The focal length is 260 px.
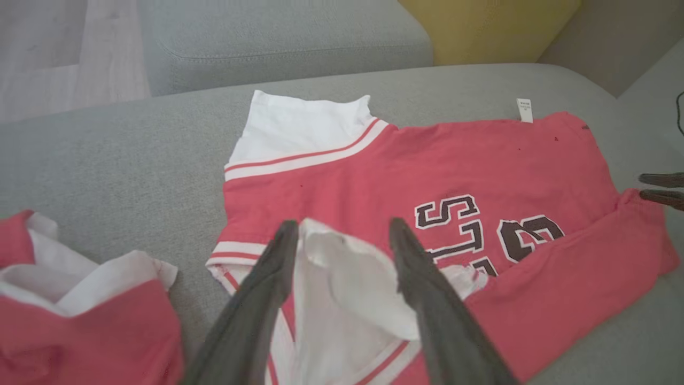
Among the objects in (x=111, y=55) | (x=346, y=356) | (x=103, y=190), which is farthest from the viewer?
(x=111, y=55)

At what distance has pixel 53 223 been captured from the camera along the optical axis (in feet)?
0.49

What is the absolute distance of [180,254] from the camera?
18.1cm

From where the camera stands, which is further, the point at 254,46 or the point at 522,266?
the point at 254,46

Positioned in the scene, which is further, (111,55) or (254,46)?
(111,55)

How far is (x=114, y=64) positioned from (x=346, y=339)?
1.16 meters

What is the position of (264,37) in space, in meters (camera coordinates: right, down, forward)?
(-0.127, -0.276, 0.422)

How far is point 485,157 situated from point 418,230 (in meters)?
0.13

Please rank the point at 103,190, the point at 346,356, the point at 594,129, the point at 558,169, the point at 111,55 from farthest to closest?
1. the point at 111,55
2. the point at 594,129
3. the point at 558,169
4. the point at 103,190
5. the point at 346,356

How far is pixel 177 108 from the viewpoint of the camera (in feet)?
0.88

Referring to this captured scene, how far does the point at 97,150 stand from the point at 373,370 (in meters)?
0.28

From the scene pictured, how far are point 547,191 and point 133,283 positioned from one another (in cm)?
34.0

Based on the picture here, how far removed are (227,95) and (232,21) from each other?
0.22 m

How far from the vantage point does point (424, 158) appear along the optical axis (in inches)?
10.27

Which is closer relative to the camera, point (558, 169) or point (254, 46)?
point (558, 169)

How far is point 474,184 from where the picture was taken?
245mm

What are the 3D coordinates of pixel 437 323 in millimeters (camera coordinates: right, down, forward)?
(24, 31, 66)

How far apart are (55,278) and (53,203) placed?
0.12 meters

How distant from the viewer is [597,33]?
576 millimetres

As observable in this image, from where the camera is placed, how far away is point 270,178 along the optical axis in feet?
0.70

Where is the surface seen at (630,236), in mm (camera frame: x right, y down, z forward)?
(276, 30, 237)

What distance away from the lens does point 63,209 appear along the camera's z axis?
0.19 meters

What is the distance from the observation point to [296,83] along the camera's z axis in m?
0.33
